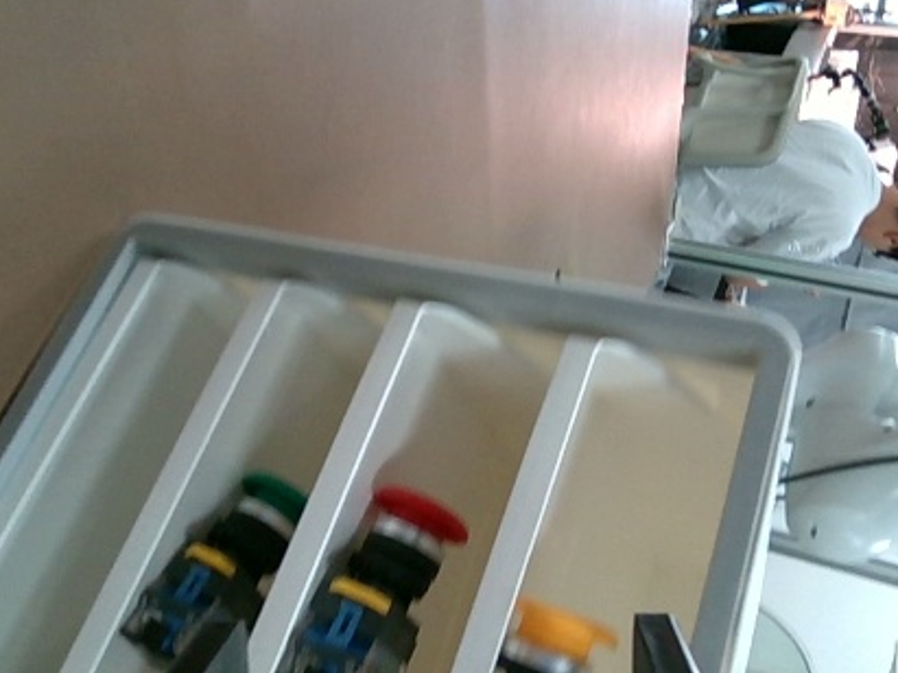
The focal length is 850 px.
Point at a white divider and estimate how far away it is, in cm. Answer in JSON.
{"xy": [274, 403], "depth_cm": 34.5}
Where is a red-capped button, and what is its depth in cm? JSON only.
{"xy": [409, 505], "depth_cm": 29.9}
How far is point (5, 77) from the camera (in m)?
0.310
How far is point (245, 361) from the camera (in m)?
0.329
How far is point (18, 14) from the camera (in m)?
0.309
